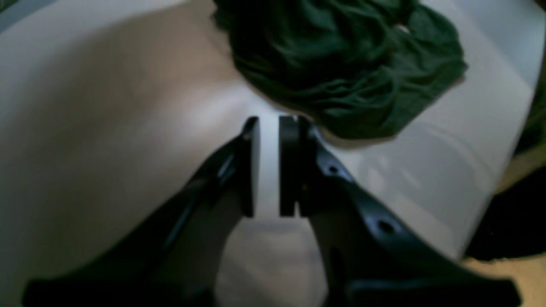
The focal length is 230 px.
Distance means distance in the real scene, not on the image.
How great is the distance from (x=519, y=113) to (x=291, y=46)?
0.33m

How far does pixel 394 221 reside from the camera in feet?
0.20

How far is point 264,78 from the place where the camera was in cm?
28.3

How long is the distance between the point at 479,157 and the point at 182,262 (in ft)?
1.09

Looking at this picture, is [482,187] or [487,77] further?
[487,77]

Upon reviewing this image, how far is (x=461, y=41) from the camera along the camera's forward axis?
0.38m

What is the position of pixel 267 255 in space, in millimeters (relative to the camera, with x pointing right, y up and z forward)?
(-8, -84, 194)

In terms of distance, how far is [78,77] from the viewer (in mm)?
259

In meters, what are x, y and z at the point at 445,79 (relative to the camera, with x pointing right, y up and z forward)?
(0.234, 0.106, 0.321)

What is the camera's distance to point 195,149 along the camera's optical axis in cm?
23.3

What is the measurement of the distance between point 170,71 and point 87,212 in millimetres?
174

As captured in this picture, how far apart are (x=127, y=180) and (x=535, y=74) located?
23.04 inches

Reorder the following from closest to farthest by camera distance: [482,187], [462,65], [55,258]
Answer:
1. [55,258]
2. [482,187]
3. [462,65]

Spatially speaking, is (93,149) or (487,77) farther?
(487,77)

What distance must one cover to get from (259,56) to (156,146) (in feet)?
0.53

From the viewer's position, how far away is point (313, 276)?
0.19 m

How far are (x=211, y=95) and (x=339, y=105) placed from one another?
14.6 cm

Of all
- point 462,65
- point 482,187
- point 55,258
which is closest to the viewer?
point 55,258

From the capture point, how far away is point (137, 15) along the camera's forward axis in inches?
12.57

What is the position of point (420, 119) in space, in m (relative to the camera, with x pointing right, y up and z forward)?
(0.177, 0.045, 0.285)

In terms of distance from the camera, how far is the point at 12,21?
29.0cm

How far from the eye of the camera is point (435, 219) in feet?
0.74
